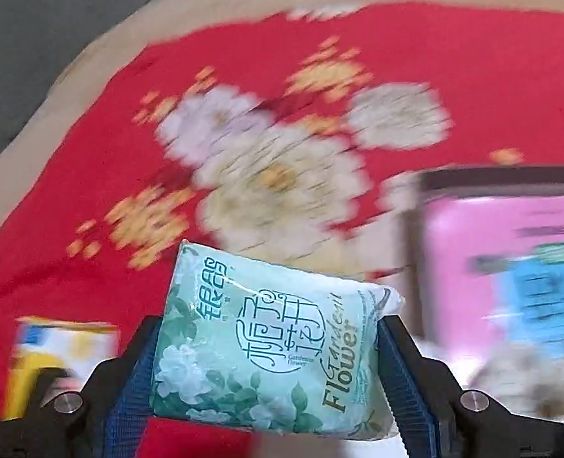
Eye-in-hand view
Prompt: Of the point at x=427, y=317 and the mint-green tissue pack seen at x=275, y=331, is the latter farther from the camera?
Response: Nope.

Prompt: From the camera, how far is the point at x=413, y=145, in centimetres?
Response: Looks like 37.0 centimetres.

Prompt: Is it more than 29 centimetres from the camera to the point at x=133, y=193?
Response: Yep.

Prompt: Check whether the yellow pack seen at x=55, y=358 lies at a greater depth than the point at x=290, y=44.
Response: Nope.

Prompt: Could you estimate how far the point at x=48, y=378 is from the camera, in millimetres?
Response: Depth: 182 millimetres.

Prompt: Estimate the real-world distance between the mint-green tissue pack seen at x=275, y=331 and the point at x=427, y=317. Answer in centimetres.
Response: That's roughly 16.0 centimetres.

